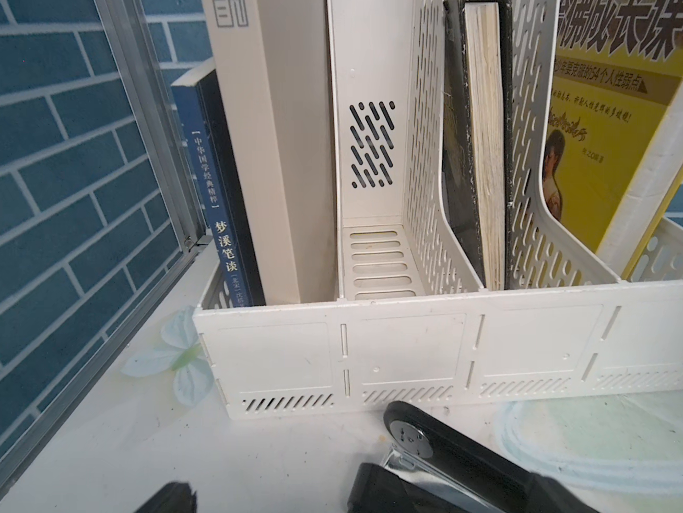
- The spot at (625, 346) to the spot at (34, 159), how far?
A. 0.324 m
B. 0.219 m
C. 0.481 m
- C
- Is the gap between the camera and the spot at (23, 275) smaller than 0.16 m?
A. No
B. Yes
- A
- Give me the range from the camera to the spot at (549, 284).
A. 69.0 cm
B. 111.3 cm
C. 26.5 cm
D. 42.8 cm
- C
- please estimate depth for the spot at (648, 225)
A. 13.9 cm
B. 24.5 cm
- B
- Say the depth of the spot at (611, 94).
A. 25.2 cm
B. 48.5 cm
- A
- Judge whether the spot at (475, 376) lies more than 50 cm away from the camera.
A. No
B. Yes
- A
